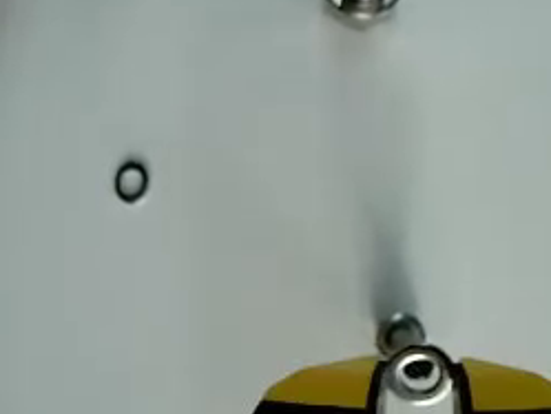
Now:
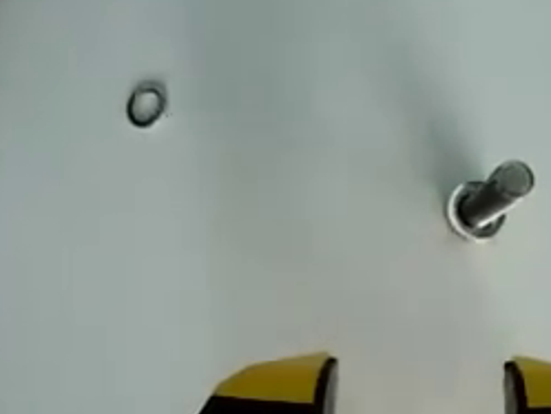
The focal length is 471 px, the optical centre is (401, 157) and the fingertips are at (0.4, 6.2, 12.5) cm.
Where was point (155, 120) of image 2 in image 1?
[139, 197]
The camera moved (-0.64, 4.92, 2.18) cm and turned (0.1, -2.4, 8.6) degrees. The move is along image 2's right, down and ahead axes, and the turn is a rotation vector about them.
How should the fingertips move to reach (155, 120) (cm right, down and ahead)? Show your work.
Match in image 1: (139, 197)
Lens distortion: too large to triangulate
Depth by eye: about 16.5 cm
Right of the camera: about -9.5 cm
Down from the camera: about -1.5 cm
From the fingertips = (right, down, depth) - fingertips = (-9.5, -1.5, 16.5) - (0.4, 6.2, 12.5) = (-9.9, -7.7, 4.0) cm
Between the fingers? no
